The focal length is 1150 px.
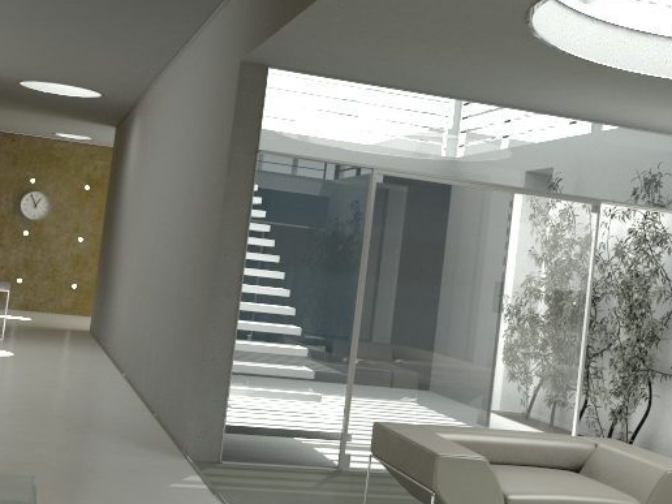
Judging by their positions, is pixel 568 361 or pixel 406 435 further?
pixel 568 361

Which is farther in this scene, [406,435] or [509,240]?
[509,240]

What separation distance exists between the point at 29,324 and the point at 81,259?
3.92 meters

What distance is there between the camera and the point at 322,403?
316 inches

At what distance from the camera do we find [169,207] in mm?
10620

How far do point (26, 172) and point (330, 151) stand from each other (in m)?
15.2

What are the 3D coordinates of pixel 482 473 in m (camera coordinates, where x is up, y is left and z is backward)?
(-1.03, -0.68, -5.38)

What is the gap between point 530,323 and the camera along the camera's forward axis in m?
8.39

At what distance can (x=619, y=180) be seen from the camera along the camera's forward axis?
861 centimetres

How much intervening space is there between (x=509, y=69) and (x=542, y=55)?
54 cm

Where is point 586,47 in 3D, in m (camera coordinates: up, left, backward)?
(1.14, -1.40, -6.37)

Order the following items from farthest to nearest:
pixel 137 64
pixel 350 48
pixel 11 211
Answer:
pixel 11 211
pixel 137 64
pixel 350 48

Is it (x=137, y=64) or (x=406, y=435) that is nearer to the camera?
(x=406, y=435)

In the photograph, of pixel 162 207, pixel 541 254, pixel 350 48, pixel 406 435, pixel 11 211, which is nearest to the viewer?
pixel 406 435

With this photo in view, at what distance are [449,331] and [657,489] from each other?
2.78 m

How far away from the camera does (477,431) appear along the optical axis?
245 inches

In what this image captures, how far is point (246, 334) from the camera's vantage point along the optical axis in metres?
7.88

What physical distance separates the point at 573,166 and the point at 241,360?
284 centimetres

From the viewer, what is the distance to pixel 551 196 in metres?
8.40

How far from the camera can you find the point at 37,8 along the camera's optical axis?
9940 mm

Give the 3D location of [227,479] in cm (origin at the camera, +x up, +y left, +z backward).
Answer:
(-141, 67, -725)

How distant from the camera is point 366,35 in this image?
652cm

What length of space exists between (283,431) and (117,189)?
375 inches
